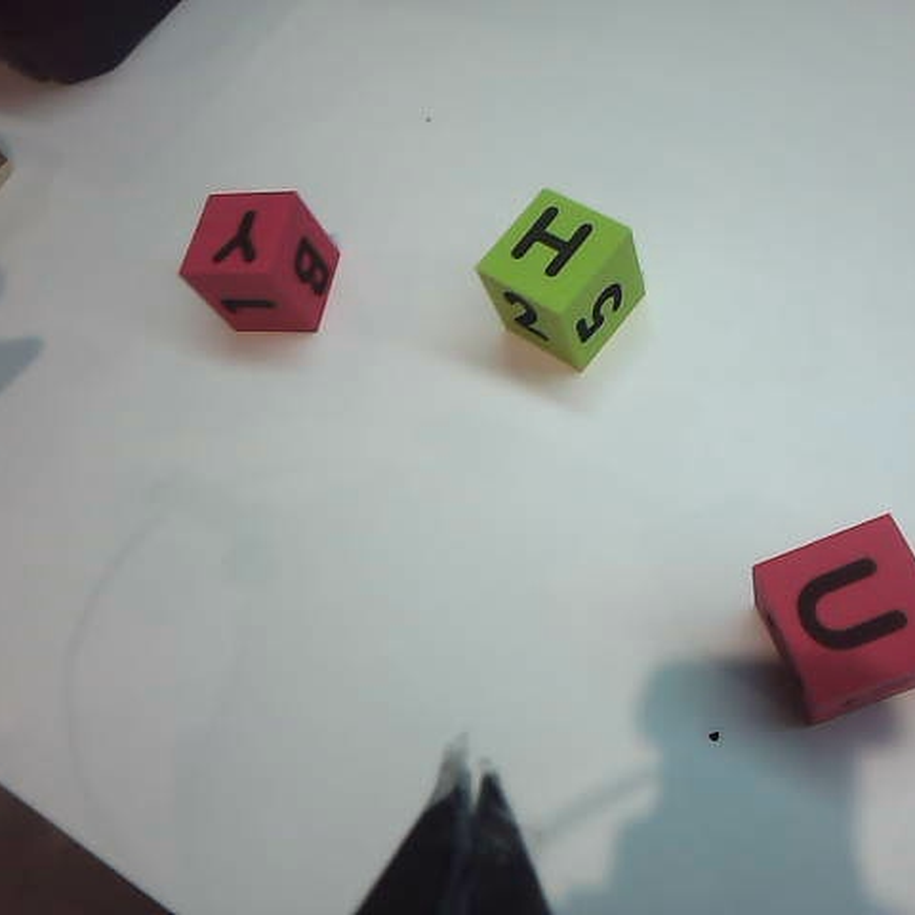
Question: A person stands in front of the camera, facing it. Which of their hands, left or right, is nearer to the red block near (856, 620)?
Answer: Left.

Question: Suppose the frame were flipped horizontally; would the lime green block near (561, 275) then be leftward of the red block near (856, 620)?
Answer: No.

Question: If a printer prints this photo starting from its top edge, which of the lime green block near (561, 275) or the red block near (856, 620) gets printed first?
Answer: The lime green block.

